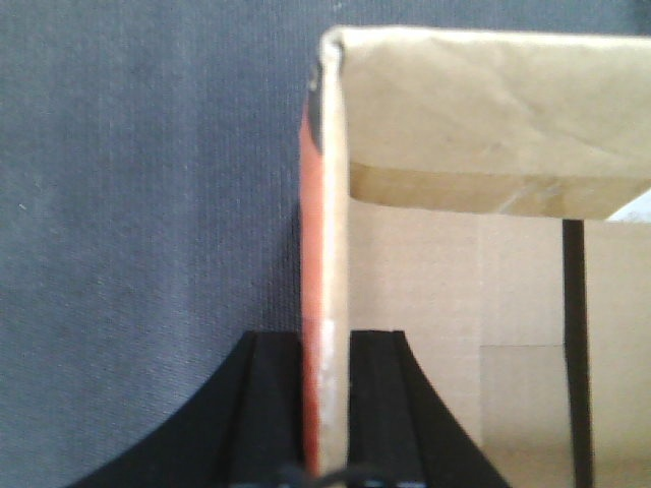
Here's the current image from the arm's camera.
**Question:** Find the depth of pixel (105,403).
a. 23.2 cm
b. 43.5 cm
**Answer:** a

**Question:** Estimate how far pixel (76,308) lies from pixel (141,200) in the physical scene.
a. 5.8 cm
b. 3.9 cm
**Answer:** a

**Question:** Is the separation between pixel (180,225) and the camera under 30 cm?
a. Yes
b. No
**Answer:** a

